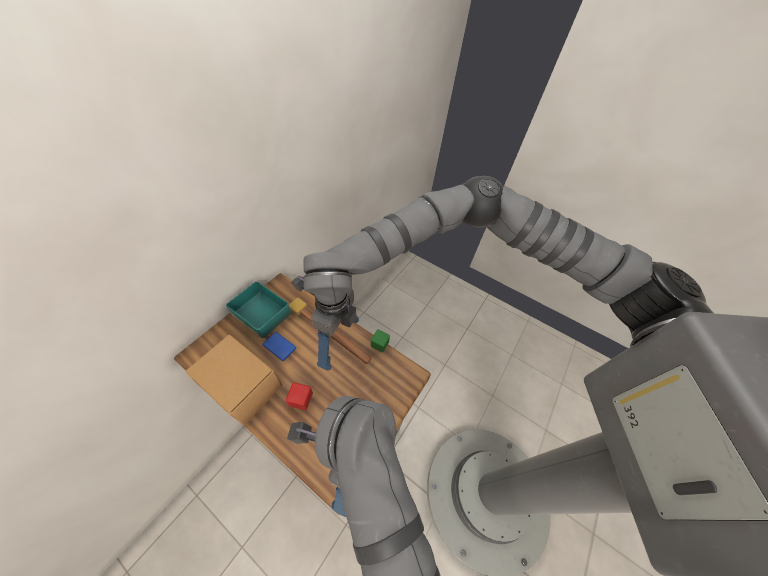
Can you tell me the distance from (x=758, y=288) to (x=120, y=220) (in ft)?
7.58

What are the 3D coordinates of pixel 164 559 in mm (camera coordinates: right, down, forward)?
(-871, 1077, 1189)

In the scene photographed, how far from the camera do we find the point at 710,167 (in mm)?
1169

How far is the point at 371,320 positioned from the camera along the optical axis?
1.91m

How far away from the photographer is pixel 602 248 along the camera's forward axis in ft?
1.75

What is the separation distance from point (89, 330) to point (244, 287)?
1.332 feet

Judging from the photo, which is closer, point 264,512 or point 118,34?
point 118,34

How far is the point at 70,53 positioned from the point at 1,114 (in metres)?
0.13

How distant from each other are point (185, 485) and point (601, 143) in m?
2.38

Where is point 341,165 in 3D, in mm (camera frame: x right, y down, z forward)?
(-160, -463, 1132)

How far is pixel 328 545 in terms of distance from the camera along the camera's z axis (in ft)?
4.07

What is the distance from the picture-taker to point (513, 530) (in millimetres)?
1194

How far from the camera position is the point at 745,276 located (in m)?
1.32

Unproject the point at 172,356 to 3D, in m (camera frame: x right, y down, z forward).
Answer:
(-0.646, 0.209, 0.915)

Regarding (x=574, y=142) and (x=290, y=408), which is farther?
(x=574, y=142)

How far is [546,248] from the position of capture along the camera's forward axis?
55.4 centimetres

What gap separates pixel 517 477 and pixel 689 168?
1.37m

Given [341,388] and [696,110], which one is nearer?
[341,388]

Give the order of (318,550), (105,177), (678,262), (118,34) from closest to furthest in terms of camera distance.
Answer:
(118,34) → (105,177) → (318,550) → (678,262)

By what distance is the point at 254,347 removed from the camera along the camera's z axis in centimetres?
95.4

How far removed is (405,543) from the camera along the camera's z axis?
28.9 cm

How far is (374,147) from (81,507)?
1571 millimetres

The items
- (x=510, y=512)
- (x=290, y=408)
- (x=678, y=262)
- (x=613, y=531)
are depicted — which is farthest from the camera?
(x=678, y=262)
